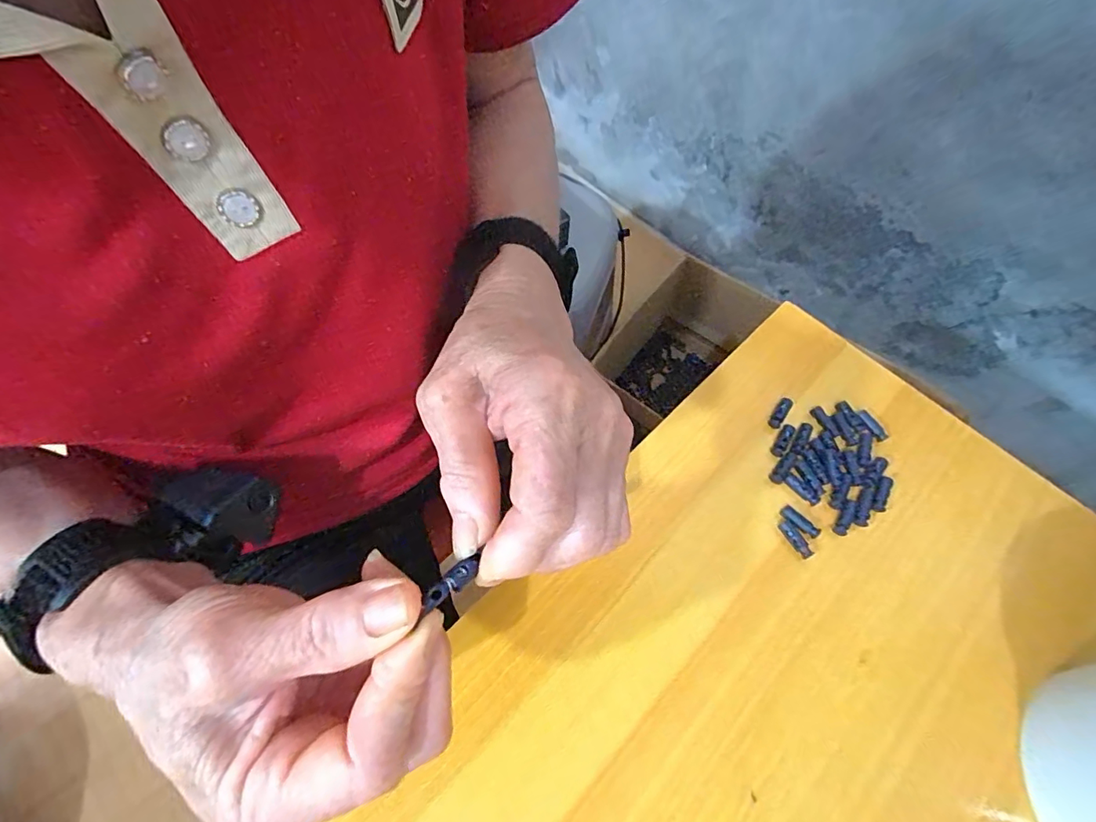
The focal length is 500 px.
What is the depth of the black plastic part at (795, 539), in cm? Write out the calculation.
Opposite edges: (780, 520), (810, 557)
Real size ≈ 2.9 cm
Size in pixels = √((810 - 780)² + (557 - 520)²) = 48 px
Depth = focal length · real size / size in pixels = 500 · 2.9 / 48 = 30.2 cm
